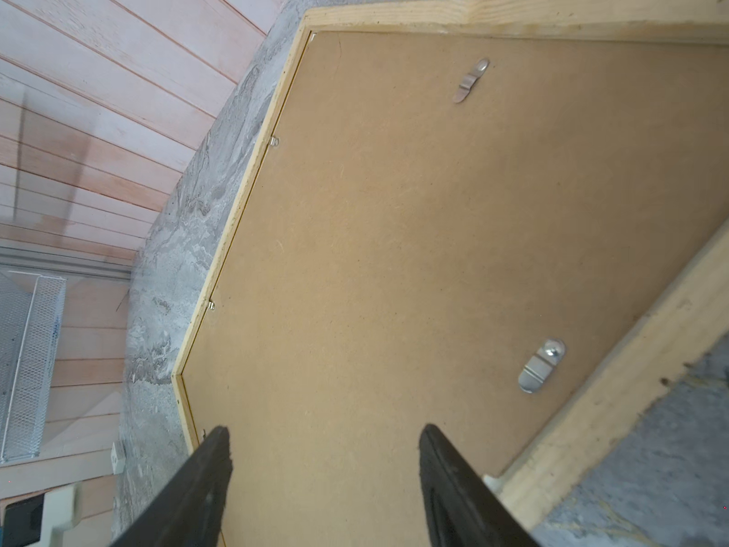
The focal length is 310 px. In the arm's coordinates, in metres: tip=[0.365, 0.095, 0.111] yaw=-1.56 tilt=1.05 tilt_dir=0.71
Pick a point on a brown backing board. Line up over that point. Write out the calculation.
Brown backing board: pixel (385, 274)
Spot straight below the gripper: (451, 409)
Gap right in the picture ≈ -0.034 m
Gap up in the picture ≈ 0.069 m
Picture right, in the arm's axes = (cos(yaw), sin(yaw)) = (cos(-1.56), sin(-1.56)) = (0.011, -1.000)
Picture up, in the arm's axes = (-sin(yaw), cos(yaw)) = (1.000, 0.011)
Move = gap right × picture right + gap up × picture up = -0.034 × (0.011, -1.000) + 0.069 × (1.000, 0.011) = (0.069, 0.035) m
Goal = tip + move = (0.365, 0.095) + (0.069, 0.035) = (0.434, 0.130) m
Length of the move = √(0.069² + 0.035²) = 0.077 m
Lined up to begin with (within 0.02 m)? 0.077 ≥ 0.02, so no
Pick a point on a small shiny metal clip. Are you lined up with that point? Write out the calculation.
Small shiny metal clip: pixel (479, 69)
Spot straight below the gripper: (451, 409)
Gap right in the picture ≈ 0.037 m
Gap up in the picture ≈ 0.163 m
Picture right, in the arm's axes = (cos(yaw), sin(yaw)) = (cos(-1.56), sin(-1.56)) = (0.011, -1.000)
Picture up, in the arm's axes = (-sin(yaw), cos(yaw)) = (1.000, 0.011)
Move = gap right × picture right + gap up × picture up = 0.037 × (0.011, -1.000) + 0.163 × (1.000, 0.011) = (0.163, -0.035) m
Goal = tip + move = (0.365, 0.095) + (0.163, -0.035) = (0.528, 0.060) m
Length of the move = √(0.163² + (-0.035)²) = 0.167 m
Lined up (within 0.02 m)? 0.167 ≥ 0.02, so no
